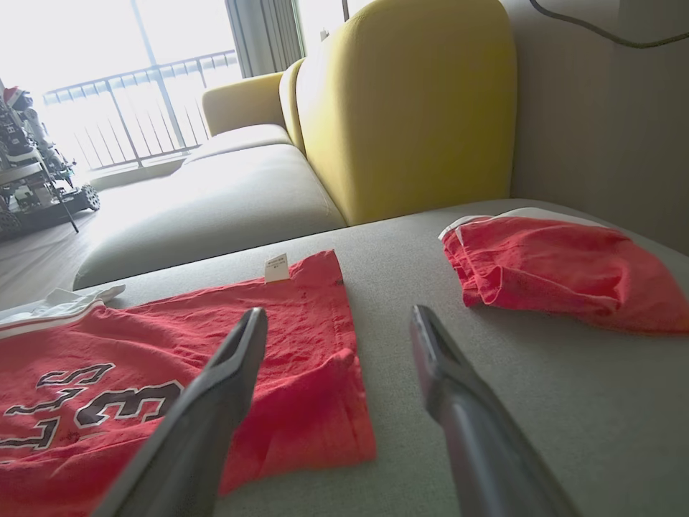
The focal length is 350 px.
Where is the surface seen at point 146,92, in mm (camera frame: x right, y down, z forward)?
(-1833, -1536, 3199)

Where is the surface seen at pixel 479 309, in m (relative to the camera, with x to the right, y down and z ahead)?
(0.113, 0.043, 0.303)

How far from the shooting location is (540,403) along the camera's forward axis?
0.223 m

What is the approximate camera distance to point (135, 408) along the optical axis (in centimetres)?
25.8

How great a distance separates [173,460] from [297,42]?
3.565 metres

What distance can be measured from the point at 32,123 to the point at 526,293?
126.32 inches

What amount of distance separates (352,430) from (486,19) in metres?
0.628

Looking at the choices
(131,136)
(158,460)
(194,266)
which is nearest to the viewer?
(158,460)

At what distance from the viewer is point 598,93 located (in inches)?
18.74

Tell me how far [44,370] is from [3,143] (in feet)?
9.392

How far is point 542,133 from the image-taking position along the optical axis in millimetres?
585

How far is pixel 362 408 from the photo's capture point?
23.0cm

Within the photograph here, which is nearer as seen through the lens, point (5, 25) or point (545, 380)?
point (545, 380)

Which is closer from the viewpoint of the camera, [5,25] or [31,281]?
[31,281]

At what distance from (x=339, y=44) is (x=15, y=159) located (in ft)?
8.953

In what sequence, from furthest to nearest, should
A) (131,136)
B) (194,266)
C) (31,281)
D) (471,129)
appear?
(131,136) → (31,281) → (471,129) → (194,266)

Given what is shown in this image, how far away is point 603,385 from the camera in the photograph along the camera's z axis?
0.227 metres

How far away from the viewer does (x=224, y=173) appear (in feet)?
3.466

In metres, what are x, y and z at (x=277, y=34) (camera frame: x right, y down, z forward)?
(-0.576, -1.929, 3.027)

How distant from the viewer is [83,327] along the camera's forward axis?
0.356 m

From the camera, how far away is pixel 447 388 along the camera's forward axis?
0.079m

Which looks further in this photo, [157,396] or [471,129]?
[471,129]

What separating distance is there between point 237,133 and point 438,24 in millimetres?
1655
